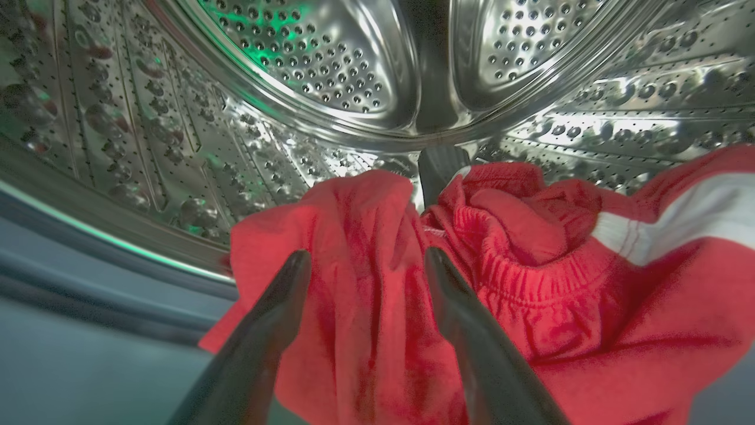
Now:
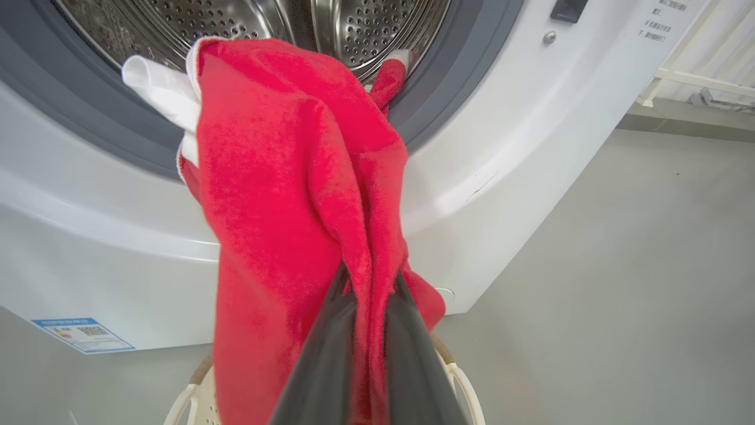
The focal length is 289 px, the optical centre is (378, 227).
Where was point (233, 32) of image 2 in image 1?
[327, 52]
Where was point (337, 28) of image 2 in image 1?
[483, 31]
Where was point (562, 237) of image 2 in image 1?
out of view
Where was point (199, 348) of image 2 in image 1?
out of view
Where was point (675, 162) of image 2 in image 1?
out of view
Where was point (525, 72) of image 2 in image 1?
out of view
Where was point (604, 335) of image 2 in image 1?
out of view
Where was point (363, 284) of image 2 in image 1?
moved
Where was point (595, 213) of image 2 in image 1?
out of view
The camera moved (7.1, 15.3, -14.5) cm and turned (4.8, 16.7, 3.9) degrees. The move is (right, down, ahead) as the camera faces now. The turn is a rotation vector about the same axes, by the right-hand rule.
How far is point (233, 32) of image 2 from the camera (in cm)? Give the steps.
In image 1: (327, 52)
Lens distortion: too large to triangulate
Depth: about 45.8 cm
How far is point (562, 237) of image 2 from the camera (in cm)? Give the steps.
In image 1: out of view, so can't triangulate
Depth: about 73.2 cm
